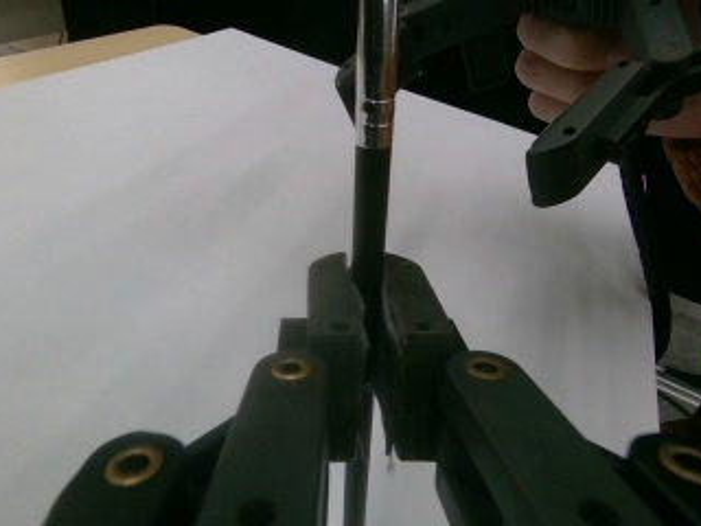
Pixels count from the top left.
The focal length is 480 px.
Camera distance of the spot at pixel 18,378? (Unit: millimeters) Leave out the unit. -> 184
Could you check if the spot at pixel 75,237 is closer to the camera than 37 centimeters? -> yes
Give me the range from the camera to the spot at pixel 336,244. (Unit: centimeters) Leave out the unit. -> 30.1
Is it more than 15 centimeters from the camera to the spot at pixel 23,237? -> yes
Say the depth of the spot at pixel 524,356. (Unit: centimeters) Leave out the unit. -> 26.2
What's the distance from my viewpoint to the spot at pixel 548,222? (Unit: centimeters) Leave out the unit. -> 38.0
